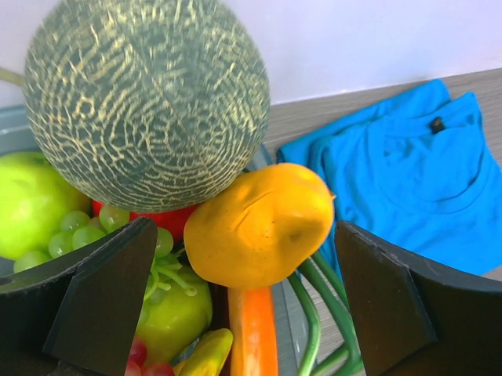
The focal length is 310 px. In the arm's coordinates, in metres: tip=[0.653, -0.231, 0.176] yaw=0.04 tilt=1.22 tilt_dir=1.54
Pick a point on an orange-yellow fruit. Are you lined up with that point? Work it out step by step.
Orange-yellow fruit: at (260, 227)
Where the gripper would land if lowered straight down: (244, 228)
Offset right in the picture ~ 0.007 m
Offset up in the picture ~ 0.001 m
Picture right, in the arm's axes = (cos(yaw), sin(yaw)) = (cos(0.04), sin(0.04)) = (0.999, 0.040)
Picture up, in the arm's axes = (-sin(yaw), cos(yaw)) = (-0.040, 0.999)
Move = offset right * picture right + offset up * picture up = 0.007 * (0.999, 0.040) + 0.001 * (-0.040, 0.999) = (0.007, 0.001) m
Target = tip + move = (0.653, -0.231) + (0.007, 0.001) = (0.660, -0.230) m
Distance to move = sqrt(0.007**2 + 0.001**2) = 0.007 m
Lined up (within 0.02 m)? 0.007 < 0.02, so yes
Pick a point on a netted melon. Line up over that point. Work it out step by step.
Netted melon: at (145, 94)
Where the gripper would land if lowered straight down: (244, 228)
Offset right in the picture ~ -0.045 m
Offset up in the picture ~ 0.040 m
Picture right, in the arm's axes = (cos(yaw), sin(yaw)) = (cos(0.04), sin(0.04)) = (0.999, 0.040)
Picture up, in the arm's axes = (-sin(yaw), cos(yaw)) = (-0.040, 0.999)
Move = offset right * picture right + offset up * picture up = -0.045 * (0.999, 0.040) + 0.040 * (-0.040, 0.999) = (-0.047, 0.038) m
Target = tip + move = (0.653, -0.231) + (-0.047, 0.038) = (0.606, -0.193) m
Distance to move = sqrt((-0.047)**2 + 0.038**2) = 0.060 m
Lined up before the move (within 0.02 m)? 0.060 >= 0.02, so no
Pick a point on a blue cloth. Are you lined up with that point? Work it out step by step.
Blue cloth: at (407, 171)
Where the gripper would land if lowered straight down: (244, 228)
Offset right in the picture ~ 0.194 m
Offset up in the picture ~ 0.090 m
Picture right, in the arm's axes = (cos(yaw), sin(yaw)) = (cos(0.04), sin(0.04)) = (0.999, 0.040)
Picture up, in the arm's axes = (-sin(yaw), cos(yaw)) = (-0.040, 0.999)
Move = offset right * picture right + offset up * picture up = 0.194 * (0.999, 0.040) + 0.090 * (-0.040, 0.999) = (0.190, 0.098) m
Target = tip + move = (0.653, -0.231) + (0.190, 0.098) = (0.843, -0.133) m
Distance to move = sqrt(0.190**2 + 0.098**2) = 0.214 m
Lined up (within 0.02 m)? 0.214 >= 0.02, so no
